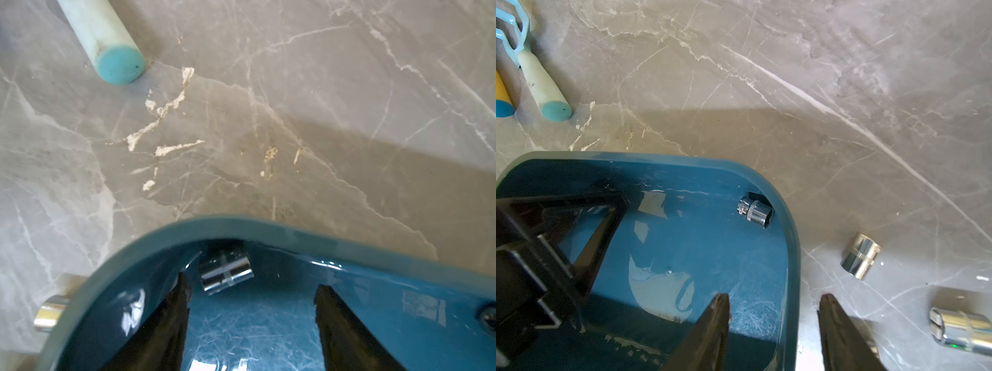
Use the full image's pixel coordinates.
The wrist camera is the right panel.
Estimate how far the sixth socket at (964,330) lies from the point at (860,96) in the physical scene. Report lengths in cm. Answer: 15.5 cm
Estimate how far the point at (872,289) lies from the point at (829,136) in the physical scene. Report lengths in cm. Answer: 11.0 cm
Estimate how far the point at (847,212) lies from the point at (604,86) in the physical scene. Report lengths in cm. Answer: 28.5 cm
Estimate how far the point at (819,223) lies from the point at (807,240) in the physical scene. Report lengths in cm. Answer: 1.6 cm
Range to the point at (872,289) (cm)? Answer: 13.8 cm
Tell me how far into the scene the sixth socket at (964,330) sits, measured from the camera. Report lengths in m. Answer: 0.105 m
